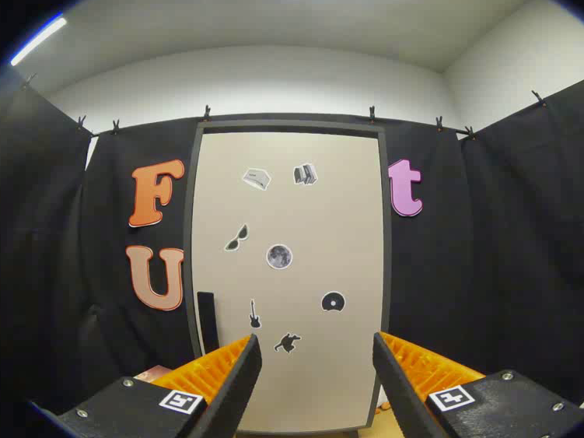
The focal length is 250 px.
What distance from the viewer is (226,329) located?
40.9 centimetres

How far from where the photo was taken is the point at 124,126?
1.24 meters

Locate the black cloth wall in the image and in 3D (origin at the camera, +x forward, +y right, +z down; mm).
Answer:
[515,254], at (729, 896, 150)

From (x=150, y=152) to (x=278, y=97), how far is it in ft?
2.71

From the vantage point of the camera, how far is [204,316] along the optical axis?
393 millimetres

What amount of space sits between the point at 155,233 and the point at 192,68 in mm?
1340

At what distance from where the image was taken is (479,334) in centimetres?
79.6

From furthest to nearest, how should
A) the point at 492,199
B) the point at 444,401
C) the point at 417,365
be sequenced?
the point at 492,199 → the point at 417,365 → the point at 444,401

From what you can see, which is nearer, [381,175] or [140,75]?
[381,175]

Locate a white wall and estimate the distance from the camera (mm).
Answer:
(250, 85), 1396 mm

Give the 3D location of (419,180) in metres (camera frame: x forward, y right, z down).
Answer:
(1.080, 0.592, -0.214)

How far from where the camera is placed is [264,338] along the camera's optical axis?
409mm

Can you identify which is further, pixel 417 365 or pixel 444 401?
pixel 417 365

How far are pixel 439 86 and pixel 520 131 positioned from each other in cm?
112.3

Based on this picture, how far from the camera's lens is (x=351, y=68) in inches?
59.07

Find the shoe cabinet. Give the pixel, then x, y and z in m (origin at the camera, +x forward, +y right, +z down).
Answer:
[288,268], at (0.430, -0.006, 0.098)

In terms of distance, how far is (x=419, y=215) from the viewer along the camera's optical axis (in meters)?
1.05

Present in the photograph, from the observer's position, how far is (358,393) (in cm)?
39.0

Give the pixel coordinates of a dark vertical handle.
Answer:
(207, 321)

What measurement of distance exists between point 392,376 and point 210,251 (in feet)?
1.27

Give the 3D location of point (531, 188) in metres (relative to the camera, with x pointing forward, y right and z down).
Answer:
(0.675, 0.947, -0.162)
